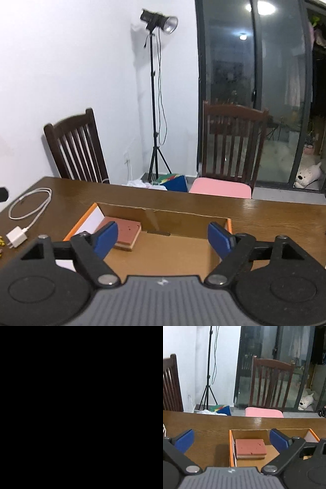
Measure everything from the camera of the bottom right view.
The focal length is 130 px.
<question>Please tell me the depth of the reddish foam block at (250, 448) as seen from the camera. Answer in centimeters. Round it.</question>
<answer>42</answer>
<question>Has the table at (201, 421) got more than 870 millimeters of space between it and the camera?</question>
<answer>No</answer>
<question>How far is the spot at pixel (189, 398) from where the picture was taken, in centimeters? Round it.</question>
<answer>153</answer>
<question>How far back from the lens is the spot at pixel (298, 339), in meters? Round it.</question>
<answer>1.78</answer>
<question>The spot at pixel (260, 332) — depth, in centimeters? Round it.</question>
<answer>170</answer>
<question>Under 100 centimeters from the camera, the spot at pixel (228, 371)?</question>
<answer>No</answer>
